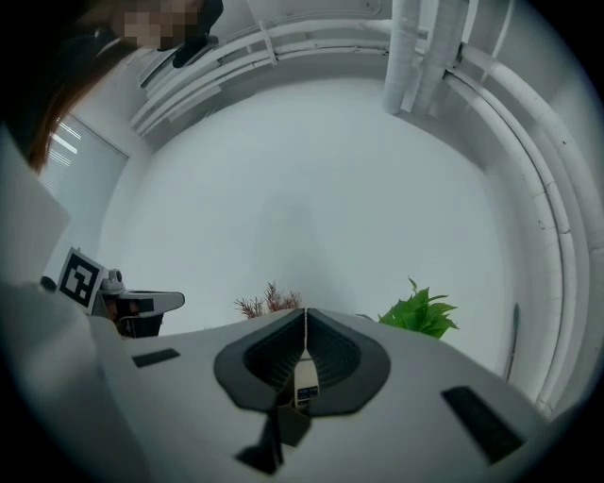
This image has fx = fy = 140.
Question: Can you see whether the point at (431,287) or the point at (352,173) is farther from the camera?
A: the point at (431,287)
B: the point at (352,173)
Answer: B

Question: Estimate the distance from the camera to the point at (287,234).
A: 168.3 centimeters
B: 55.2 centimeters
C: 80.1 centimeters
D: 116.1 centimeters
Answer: B

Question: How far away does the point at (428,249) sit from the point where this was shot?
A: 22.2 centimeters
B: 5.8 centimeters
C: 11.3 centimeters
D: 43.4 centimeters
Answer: D

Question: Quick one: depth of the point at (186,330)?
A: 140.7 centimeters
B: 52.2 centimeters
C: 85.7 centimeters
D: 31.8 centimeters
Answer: B

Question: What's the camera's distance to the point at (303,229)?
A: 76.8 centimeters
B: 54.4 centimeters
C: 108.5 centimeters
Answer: B

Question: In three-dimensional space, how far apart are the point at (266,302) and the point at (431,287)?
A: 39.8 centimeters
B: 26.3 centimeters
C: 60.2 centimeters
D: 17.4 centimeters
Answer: C

